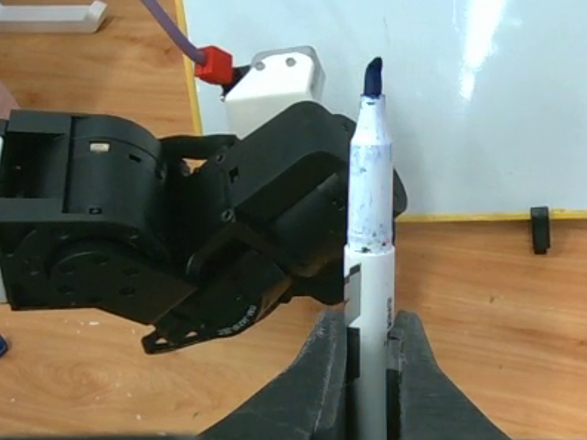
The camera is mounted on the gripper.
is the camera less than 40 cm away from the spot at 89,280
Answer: Yes
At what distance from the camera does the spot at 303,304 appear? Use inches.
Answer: About 19.5 in.
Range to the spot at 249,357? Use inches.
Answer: Roughly 18.9 in from the viewpoint.
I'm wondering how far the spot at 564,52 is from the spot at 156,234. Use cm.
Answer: Straight line: 31.1 cm.
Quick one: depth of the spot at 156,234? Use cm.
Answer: Maybe 27.2 cm.
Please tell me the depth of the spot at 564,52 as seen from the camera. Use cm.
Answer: Its depth is about 42.2 cm.
